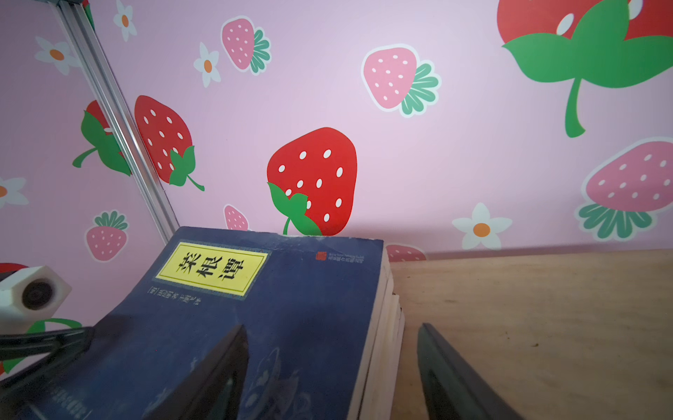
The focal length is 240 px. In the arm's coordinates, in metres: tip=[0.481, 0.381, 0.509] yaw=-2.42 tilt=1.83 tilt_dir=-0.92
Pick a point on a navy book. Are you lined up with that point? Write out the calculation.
Navy book: at (300, 289)
Where the gripper would land, going straight down: (348, 400)
Offset right in the image ≈ -0.019 m
Offset up in the image ≈ 0.048 m
Image right, in the arm's axes = (cos(yaw), sin(yaw)) = (cos(-2.42), sin(-2.42)) = (-0.751, -0.661)
Image up, in the arm's axes = (-sin(yaw), cos(yaw)) = (0.661, -0.751)
Move = offset right × image right + offset up × image up = -0.019 × (-0.751, -0.661) + 0.048 × (0.661, -0.751) = (0.046, -0.023) m
Target = tip + move = (0.481, 0.381) + (0.046, -0.023) = (0.527, 0.358) m
Distance to move = √(0.046² + (-0.023)²) = 0.051 m
Lined up (within 0.02 m)? 0.051 ≥ 0.02, so no
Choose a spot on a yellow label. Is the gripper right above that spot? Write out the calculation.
Yellow label: at (216, 268)
Where the gripper would land, going straight down: (348, 400)
Offset right in the image ≈ -0.082 m
Offset up in the image ≈ 0.078 m
Image right, in the arm's axes = (cos(yaw), sin(yaw)) = (cos(-2.42), sin(-2.42)) = (-0.751, -0.661)
Image up, in the arm's axes = (-sin(yaw), cos(yaw)) = (0.661, -0.751)
Move = offset right × image right + offset up × image up = -0.082 × (-0.751, -0.661) + 0.078 × (0.661, -0.751) = (0.113, -0.004) m
Target = tip + move = (0.481, 0.381) + (0.113, -0.004) = (0.594, 0.377) m
Distance to move = √(0.113² + (-0.004)²) = 0.113 m
Lined up (within 0.02 m)? 0.113 ≥ 0.02, so no
